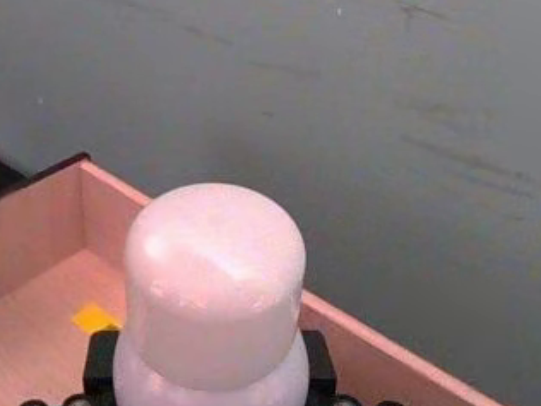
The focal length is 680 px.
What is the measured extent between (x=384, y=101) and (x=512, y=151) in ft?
0.192

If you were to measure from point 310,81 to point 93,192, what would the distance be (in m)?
0.120

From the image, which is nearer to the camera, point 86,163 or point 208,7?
point 86,163

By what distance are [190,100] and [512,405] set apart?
22.9 centimetres

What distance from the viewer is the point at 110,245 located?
0.335 m

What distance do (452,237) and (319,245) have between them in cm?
7.9

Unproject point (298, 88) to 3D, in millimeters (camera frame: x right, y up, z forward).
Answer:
(14, 58, 341)

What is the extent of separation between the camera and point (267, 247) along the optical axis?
12.5 cm

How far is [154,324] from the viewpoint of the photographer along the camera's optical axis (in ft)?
0.405

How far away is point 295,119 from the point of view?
35.1cm

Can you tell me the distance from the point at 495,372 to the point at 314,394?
225mm

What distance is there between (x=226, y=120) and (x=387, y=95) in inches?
4.07

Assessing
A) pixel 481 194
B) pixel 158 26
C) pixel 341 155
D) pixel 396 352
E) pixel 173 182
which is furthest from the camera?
pixel 173 182

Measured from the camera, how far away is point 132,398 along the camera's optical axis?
136 millimetres

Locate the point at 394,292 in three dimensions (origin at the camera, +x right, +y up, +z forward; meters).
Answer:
(0.063, -0.045, 0.366)

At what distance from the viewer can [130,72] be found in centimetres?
41.2

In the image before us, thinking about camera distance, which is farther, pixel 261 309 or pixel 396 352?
pixel 396 352

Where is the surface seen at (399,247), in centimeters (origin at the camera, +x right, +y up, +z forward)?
(6.3, -2.1, 35.0)

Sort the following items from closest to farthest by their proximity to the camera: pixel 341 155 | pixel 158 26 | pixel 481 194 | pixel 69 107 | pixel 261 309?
pixel 261 309 → pixel 481 194 → pixel 341 155 → pixel 158 26 → pixel 69 107

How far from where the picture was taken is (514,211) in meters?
0.305

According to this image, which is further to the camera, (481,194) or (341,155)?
(341,155)

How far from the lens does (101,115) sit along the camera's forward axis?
17.67 inches

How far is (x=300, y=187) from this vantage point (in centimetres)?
37.2
